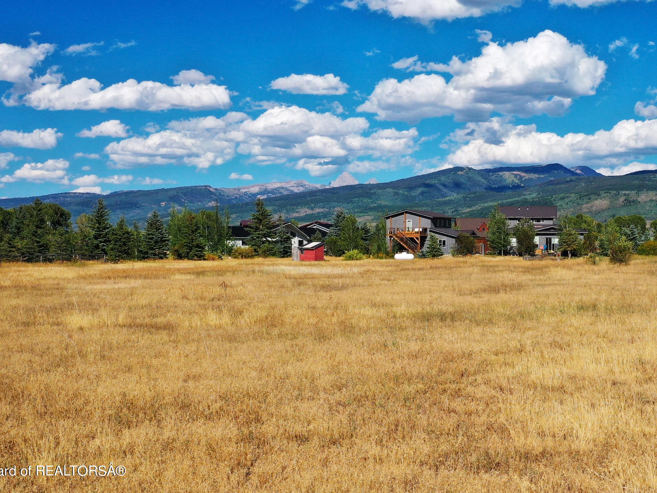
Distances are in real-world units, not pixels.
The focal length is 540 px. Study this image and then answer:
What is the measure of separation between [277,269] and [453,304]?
2966cm

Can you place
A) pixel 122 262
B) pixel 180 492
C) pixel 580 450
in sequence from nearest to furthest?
pixel 180 492
pixel 580 450
pixel 122 262

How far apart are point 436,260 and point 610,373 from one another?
183 feet

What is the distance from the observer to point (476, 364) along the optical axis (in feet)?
43.0

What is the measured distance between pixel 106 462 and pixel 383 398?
508 centimetres

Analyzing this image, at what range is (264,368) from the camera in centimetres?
1289

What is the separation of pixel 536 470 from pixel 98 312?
19.2 meters

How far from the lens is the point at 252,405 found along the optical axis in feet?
33.1

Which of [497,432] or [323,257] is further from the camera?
[323,257]

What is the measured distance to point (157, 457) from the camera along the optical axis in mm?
7781

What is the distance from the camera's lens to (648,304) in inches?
917

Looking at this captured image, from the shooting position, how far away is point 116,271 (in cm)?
4969

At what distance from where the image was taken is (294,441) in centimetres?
842

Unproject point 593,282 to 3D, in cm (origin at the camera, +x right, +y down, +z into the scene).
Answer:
(1691, 228, 3453)

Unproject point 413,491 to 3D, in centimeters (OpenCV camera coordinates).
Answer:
(108, 309, 685)

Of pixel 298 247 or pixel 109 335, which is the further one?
pixel 298 247

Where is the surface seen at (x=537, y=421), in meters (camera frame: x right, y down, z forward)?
(3.51, 2.93, 9.07)

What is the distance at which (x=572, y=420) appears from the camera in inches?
356

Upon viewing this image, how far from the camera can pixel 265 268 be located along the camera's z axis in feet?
173

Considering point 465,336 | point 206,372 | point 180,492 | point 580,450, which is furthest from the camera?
point 465,336

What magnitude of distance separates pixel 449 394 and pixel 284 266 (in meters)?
46.0

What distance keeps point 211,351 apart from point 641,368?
1065cm

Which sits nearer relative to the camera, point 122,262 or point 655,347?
point 655,347
